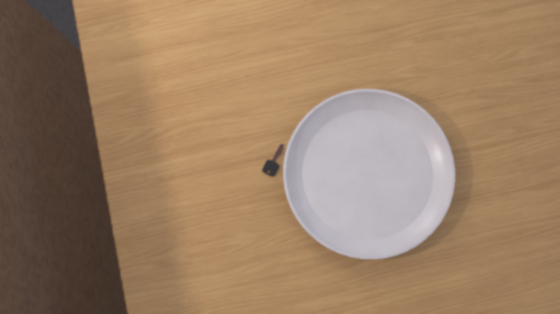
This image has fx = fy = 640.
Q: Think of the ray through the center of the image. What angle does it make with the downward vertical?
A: Roughly 9°.
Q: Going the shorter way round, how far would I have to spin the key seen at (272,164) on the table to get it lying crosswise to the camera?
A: Roughly 63°.
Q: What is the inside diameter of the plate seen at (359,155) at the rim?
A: Roughly 9.4 in.
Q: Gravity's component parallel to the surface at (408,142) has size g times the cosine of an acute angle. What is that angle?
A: Roughly 90°.
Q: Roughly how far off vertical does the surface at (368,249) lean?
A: Roughly 54°.
